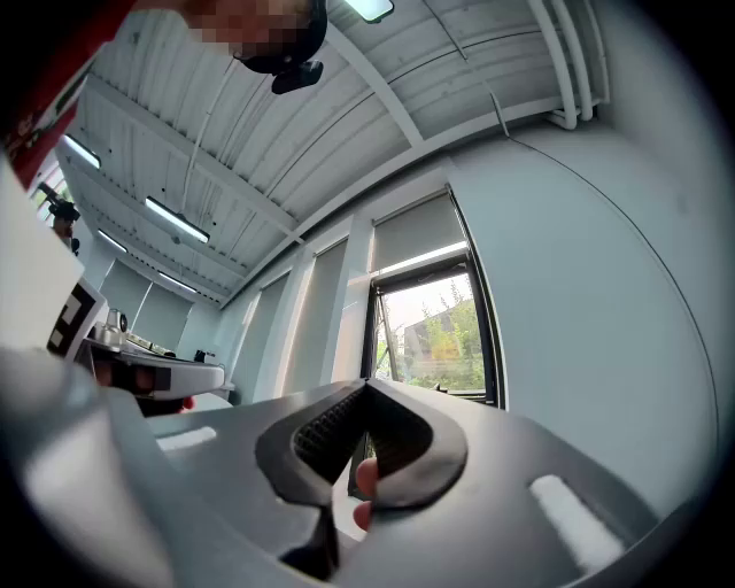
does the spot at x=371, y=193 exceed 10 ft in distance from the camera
nope
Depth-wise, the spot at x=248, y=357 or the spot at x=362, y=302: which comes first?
the spot at x=362, y=302
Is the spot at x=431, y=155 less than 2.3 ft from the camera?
nope
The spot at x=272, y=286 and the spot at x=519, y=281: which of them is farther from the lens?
the spot at x=272, y=286
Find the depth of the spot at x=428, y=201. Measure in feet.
about 4.3 ft
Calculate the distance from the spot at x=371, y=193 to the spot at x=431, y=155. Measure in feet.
about 2.1 ft
